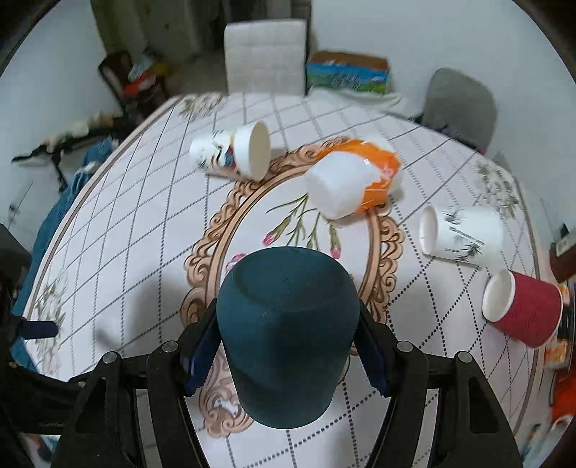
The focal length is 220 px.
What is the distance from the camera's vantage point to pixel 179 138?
1.226ft

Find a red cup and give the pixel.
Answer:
(522, 310)

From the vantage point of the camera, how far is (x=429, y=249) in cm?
20.8

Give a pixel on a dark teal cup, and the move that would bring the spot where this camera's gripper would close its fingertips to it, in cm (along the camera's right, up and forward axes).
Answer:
(288, 324), offset (0.0, 0.9, -5.5)

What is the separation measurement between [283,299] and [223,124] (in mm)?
412

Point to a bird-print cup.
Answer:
[234, 151]

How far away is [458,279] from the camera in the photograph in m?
0.195

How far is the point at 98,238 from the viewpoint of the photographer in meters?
0.265

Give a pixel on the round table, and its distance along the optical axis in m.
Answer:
[144, 216], 0.274 m

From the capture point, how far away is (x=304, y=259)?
4.06 inches

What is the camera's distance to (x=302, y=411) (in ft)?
0.304

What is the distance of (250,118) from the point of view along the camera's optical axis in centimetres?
37.7

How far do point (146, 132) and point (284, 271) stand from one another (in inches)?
21.74

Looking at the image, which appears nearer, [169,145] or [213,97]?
[169,145]

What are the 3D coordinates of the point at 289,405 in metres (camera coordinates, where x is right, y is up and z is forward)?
(0.002, -0.079, 0.088)

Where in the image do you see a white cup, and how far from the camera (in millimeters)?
(461, 234), 179 millimeters

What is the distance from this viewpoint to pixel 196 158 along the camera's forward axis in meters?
0.273

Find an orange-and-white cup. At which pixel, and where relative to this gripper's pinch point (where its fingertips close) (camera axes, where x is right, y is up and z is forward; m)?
[353, 180], offset (0.065, 0.100, 0.079)

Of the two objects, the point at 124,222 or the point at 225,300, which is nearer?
the point at 225,300

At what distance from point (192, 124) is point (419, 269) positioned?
485 mm

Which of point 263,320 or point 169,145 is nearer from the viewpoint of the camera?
point 263,320

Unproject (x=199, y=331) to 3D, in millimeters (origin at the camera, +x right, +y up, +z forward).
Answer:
(-36, -36, 82)

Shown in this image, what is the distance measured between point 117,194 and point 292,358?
0.410m
